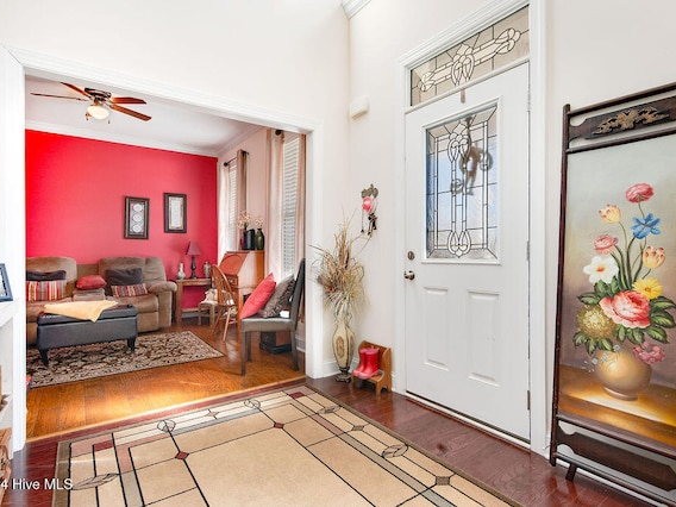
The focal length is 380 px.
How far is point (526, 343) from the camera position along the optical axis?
7.11ft

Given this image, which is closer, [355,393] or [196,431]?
[196,431]

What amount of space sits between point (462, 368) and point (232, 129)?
15.4 feet

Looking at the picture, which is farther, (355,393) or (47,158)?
(47,158)

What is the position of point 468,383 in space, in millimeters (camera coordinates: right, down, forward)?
(862, 861, 2489)

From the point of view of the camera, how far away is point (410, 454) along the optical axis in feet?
6.85

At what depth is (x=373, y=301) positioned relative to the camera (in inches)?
128

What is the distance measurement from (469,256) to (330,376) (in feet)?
5.60

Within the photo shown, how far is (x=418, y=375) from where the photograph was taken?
2844 mm

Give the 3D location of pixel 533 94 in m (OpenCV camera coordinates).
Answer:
(1.10, -0.89, 2.11)

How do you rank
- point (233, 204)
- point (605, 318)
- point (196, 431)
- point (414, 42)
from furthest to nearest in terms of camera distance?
point (233, 204) > point (414, 42) > point (196, 431) > point (605, 318)

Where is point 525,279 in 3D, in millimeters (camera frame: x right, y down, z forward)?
(1085, 148, 2173)

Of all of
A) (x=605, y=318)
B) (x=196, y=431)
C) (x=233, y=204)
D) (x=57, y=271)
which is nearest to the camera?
(x=605, y=318)

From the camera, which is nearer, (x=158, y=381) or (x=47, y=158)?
(x=158, y=381)

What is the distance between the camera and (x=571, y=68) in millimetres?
1968

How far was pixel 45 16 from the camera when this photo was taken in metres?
2.27

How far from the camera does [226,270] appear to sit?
17.2 ft

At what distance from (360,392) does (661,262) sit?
216 cm

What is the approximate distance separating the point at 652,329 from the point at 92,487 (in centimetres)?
266

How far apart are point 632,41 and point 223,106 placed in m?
2.52

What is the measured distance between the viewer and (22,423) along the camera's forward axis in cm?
220

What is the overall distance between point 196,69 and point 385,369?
2.70m

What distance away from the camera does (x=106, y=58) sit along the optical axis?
8.04 ft
